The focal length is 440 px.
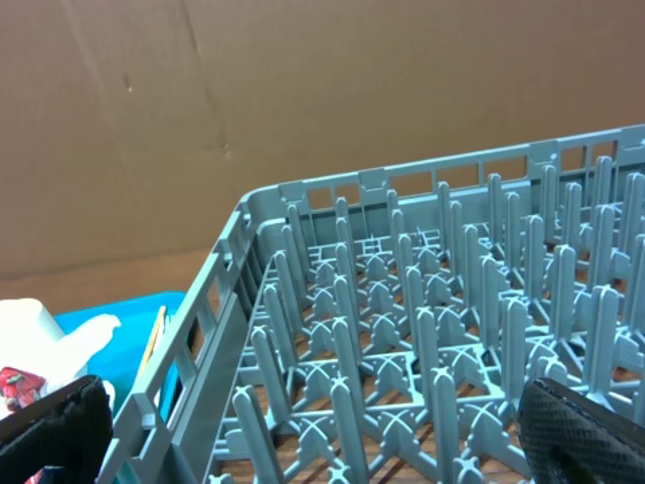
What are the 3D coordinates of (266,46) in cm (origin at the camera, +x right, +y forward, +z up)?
(-6.9, 53.5, 24.2)

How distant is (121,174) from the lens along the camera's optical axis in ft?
1.99

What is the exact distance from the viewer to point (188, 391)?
0.29m

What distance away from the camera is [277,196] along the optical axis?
1.647 ft

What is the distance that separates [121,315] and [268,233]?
0.632ft

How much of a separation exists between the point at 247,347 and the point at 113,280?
0.33 m

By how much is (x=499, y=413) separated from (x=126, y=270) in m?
0.54

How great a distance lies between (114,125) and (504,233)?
0.50 meters

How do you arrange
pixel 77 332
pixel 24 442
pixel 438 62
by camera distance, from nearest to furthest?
pixel 24 442
pixel 77 332
pixel 438 62

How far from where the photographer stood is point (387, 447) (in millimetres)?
267

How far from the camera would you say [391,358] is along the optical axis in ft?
1.09

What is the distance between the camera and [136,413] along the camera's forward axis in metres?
0.23

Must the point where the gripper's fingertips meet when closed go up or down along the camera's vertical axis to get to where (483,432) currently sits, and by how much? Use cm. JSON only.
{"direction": "down", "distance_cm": 7.9}

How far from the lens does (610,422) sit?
71mm

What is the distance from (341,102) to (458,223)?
0.754ft

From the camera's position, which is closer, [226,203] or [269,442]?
[269,442]

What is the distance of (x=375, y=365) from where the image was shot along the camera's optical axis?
13.10 inches

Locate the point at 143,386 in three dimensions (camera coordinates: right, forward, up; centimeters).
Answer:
(-9.8, 23.6, -7.9)

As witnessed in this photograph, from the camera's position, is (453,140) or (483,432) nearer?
(483,432)

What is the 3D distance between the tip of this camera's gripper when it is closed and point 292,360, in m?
0.26

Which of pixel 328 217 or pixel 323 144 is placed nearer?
pixel 328 217

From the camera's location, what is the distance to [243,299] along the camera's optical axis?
0.41 metres

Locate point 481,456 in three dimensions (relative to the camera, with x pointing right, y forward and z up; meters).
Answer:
(0.097, 0.265, -0.130)

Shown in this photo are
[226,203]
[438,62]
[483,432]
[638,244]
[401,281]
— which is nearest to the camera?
[483,432]

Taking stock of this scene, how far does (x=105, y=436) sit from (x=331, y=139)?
524 mm

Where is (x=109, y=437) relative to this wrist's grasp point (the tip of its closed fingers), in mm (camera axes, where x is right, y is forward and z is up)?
(-46, 1, -9)

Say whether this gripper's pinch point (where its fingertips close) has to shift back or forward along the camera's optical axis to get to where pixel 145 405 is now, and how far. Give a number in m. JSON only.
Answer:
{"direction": "forward", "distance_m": 0.140}
